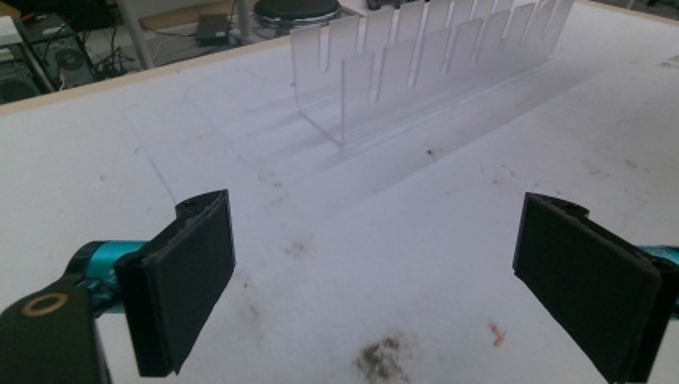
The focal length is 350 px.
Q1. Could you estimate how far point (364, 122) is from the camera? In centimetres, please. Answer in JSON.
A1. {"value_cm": 26.1}

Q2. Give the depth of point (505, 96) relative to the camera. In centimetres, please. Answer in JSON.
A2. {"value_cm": 32.2}

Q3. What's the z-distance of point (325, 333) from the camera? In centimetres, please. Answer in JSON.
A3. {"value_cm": 15.5}

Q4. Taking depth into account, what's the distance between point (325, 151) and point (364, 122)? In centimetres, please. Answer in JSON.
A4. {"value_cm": 3.7}

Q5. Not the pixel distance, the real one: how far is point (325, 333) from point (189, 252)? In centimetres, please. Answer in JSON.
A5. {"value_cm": 9.9}

